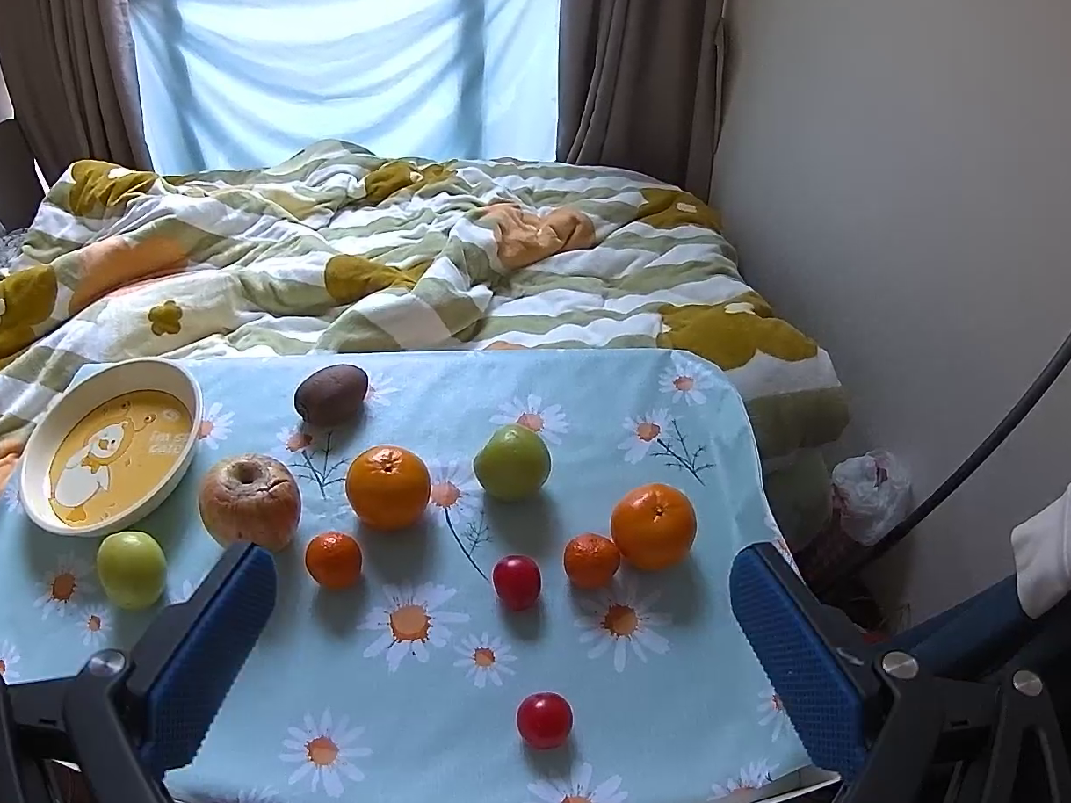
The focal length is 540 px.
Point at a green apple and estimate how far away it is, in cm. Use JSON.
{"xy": [515, 464], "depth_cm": 36.6}
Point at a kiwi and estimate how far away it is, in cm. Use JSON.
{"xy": [329, 396], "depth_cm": 42.3}
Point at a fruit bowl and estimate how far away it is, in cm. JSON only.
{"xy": [114, 444], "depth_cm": 40.3}
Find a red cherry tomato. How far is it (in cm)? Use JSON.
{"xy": [544, 718], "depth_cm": 25.7}
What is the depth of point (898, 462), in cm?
69.9
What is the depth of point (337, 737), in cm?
26.2
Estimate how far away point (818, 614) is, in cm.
7.9
